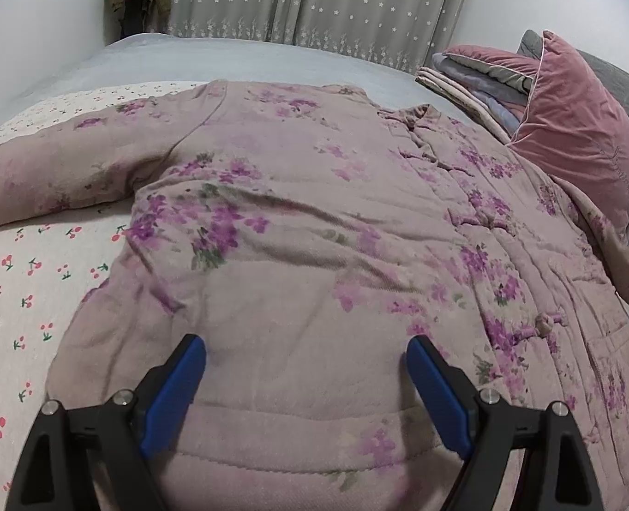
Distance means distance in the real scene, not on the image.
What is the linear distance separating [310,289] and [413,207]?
11.1cm

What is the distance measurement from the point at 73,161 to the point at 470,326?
283 mm

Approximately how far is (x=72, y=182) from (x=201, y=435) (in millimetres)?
192

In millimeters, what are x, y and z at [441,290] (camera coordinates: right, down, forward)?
(71, 19, 148)

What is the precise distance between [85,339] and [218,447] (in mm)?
75

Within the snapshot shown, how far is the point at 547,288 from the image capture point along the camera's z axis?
187 mm

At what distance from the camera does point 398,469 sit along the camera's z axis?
81mm

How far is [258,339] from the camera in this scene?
0.108 metres

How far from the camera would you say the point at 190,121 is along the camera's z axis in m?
0.196

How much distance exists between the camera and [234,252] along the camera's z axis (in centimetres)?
13.3

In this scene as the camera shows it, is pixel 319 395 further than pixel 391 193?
No

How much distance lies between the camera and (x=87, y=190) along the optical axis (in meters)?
0.155

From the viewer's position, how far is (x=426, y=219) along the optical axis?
0.624 ft

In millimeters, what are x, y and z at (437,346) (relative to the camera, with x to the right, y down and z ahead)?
(59, 43, 122)

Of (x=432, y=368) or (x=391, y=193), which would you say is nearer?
(x=432, y=368)

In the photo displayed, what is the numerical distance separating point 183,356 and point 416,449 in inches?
3.68

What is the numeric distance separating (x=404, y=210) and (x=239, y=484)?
181 millimetres

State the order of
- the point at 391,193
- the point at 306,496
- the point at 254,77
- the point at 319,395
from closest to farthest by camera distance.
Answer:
the point at 306,496
the point at 319,395
the point at 391,193
the point at 254,77

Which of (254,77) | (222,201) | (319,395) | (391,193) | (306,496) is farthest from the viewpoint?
(254,77)

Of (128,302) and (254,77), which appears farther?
(254,77)

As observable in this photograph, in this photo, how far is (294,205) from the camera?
157mm

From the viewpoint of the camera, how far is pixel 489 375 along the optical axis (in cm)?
11.6

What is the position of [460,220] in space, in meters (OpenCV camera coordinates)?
(0.119, -0.029, 0.210)
